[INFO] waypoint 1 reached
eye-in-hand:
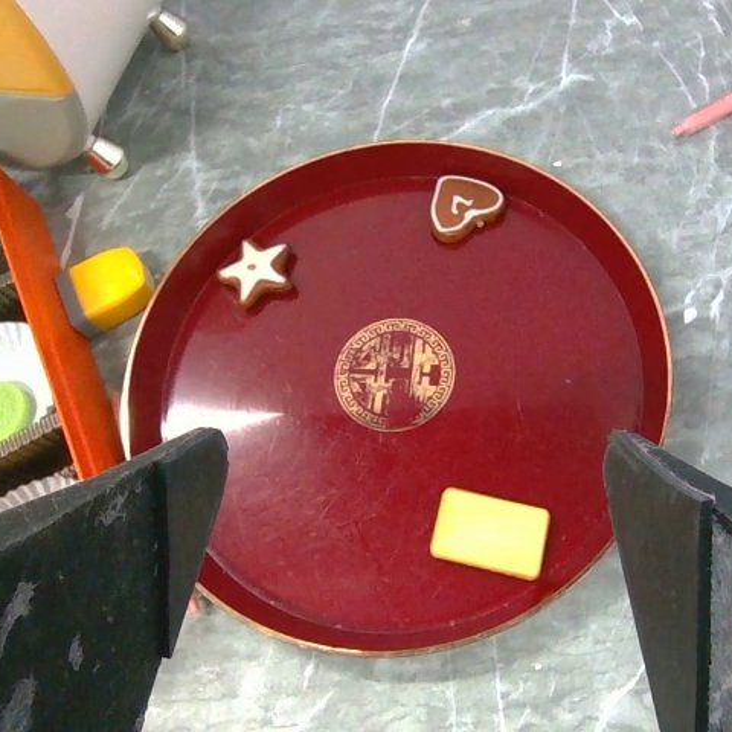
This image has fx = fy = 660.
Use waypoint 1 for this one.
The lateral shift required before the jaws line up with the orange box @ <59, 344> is 21 cm left.
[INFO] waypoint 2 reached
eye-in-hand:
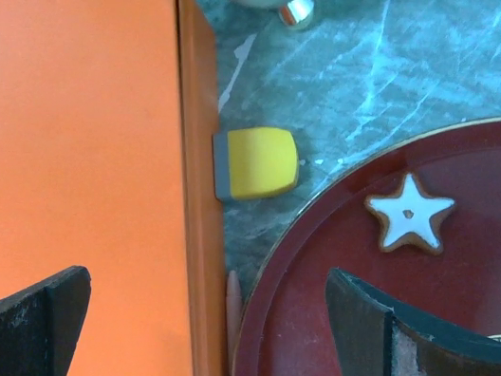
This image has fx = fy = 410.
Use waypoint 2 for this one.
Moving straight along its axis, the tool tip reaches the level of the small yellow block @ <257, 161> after 11 cm.
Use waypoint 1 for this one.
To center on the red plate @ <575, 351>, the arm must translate right.
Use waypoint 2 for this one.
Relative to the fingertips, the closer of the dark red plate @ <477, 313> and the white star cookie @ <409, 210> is the white star cookie.
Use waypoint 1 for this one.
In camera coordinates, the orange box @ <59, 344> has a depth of 37 cm.
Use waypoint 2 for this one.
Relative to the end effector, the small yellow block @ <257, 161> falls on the right.
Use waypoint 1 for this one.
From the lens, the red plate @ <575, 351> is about 38 cm away.
